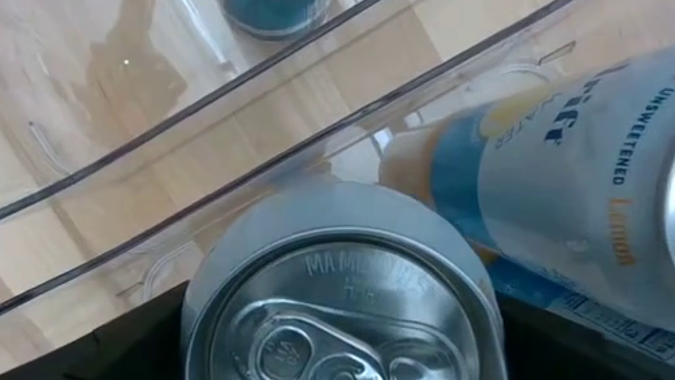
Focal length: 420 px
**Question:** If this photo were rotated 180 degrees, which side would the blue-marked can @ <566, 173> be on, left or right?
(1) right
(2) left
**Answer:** 2

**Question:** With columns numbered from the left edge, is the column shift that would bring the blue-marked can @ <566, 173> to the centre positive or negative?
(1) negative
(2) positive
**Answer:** 1

